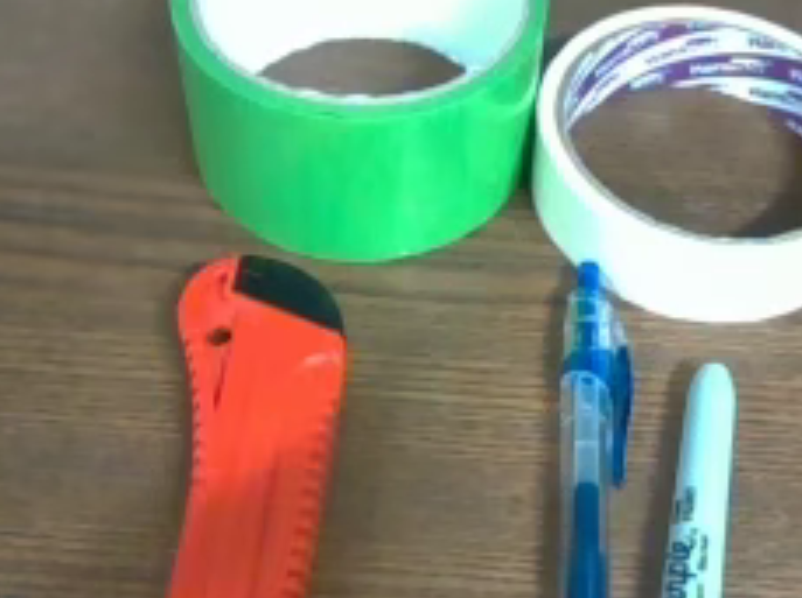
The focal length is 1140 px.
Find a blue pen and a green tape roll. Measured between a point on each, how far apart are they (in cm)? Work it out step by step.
Blue pen: pixel (593, 375), depth ~ 25.4 cm
Green tape roll: pixel (358, 176), depth ~ 25.7 cm
Gap across the image ~ 6.9 cm
Depth gap = 25.7 - 25.4 = 0.3 cm
Distance = sqrt(gap across the image**2 + depth gap**2) = sqrt(6.9**2 + 0.3**2) = 6.9 cm
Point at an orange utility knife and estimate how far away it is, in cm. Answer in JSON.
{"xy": [257, 316], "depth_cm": 24.8}
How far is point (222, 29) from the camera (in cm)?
28.9
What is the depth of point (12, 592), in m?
0.22
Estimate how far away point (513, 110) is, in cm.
27.0
